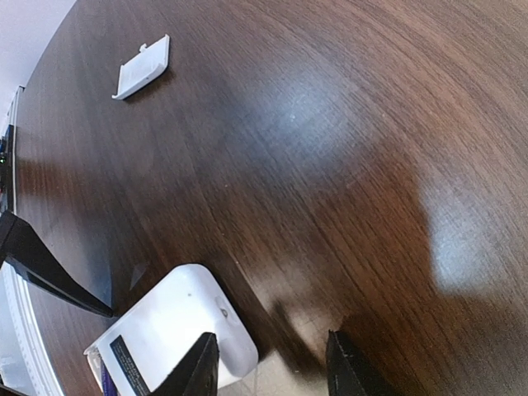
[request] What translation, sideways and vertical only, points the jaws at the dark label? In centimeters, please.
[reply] left by 8.3, down by 3.7
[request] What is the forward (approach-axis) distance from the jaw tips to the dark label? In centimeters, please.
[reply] 1.7
